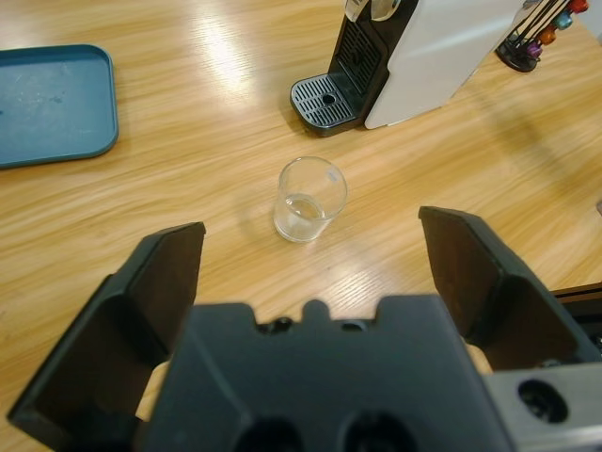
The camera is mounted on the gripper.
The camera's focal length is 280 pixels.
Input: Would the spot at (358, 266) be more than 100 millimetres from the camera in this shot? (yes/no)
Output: yes
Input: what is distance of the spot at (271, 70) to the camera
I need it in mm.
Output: approximately 418 millimetres
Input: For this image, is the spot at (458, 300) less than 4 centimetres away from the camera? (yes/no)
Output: no
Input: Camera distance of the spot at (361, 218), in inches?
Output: approximately 14.7 inches
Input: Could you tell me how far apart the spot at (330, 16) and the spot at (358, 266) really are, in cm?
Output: approximately 44.4 centimetres
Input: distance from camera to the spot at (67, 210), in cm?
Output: approximately 29.8 centimetres
